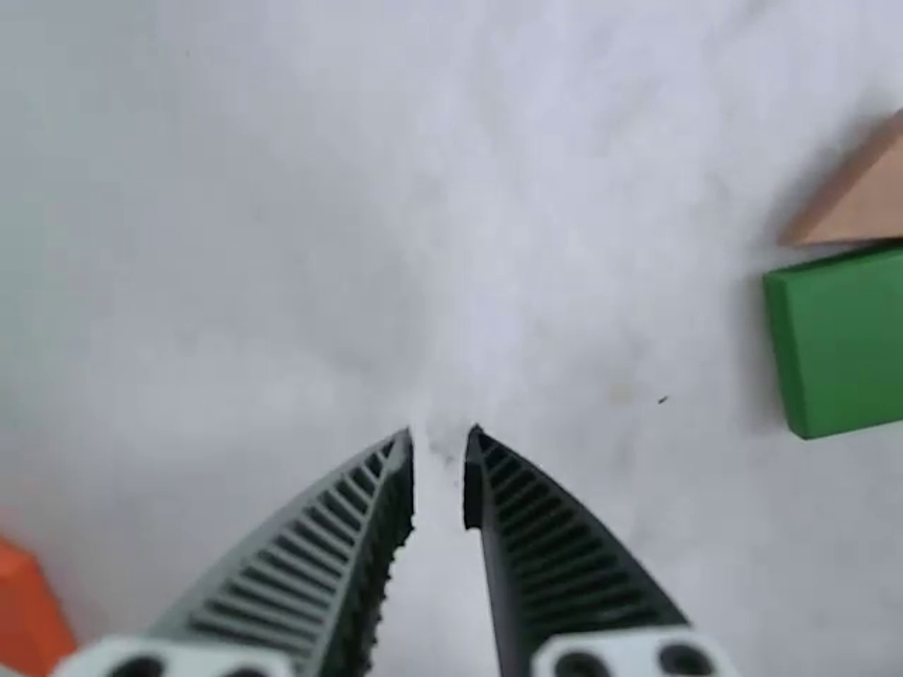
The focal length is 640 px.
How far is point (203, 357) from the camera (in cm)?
14.1
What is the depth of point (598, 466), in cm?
14.0
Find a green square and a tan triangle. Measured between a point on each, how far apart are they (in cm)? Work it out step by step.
Green square: pixel (835, 309), depth: about 12.1 cm
Tan triangle: pixel (857, 208), depth: about 11.7 cm
Gap in the image plane: about 1.9 cm
Depth gap = 12.1 - 11.7 = 0.4 cm
Distance = sqrt(gap in the image plane^2 + depth gap^2) = sqrt(1.9^2 + 0.4^2) = 1.9 cm
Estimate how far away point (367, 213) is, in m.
0.13
